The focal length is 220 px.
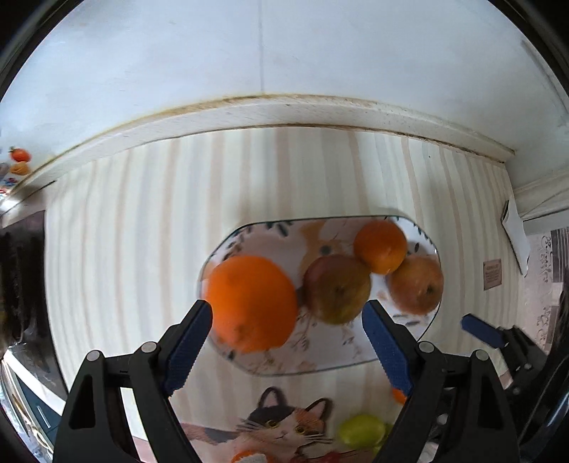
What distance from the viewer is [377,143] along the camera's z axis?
259mm

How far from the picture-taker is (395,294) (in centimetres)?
19.3

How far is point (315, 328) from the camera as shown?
0.219 metres

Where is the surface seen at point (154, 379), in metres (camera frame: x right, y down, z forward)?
(-0.044, 0.046, 0.052)

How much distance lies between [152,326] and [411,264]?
0.975 ft

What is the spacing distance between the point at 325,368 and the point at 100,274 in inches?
12.21

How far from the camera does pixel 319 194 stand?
0.246 meters

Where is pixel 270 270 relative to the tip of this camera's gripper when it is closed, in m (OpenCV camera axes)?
(-0.012, -0.013, 0.038)

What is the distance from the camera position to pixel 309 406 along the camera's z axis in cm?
21.3

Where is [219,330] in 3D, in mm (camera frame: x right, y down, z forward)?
(-51, 69, 154)

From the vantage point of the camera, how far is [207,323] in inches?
4.22

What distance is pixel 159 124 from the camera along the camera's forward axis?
0.699 ft

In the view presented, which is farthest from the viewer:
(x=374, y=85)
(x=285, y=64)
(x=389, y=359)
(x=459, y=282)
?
(x=459, y=282)

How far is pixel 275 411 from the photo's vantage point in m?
0.210

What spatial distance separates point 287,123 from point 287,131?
12 mm

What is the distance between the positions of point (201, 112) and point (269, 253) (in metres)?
0.185

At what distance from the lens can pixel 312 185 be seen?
0.247 metres

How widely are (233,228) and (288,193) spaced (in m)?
0.073

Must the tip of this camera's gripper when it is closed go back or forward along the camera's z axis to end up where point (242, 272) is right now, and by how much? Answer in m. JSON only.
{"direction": "forward", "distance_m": 0.029}

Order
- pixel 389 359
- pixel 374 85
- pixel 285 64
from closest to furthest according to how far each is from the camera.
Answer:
pixel 389 359
pixel 285 64
pixel 374 85

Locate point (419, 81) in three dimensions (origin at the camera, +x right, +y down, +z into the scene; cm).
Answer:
(15.7, -18.8, 16.8)

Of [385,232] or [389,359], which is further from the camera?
[385,232]

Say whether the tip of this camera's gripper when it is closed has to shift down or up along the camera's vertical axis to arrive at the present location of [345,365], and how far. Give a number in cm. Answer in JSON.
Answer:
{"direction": "down", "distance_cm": 9.4}

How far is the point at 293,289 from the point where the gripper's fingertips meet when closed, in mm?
47

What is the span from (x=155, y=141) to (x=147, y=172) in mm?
48

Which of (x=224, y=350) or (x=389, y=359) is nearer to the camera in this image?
(x=389, y=359)

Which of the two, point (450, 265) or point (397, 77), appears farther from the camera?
point (450, 265)
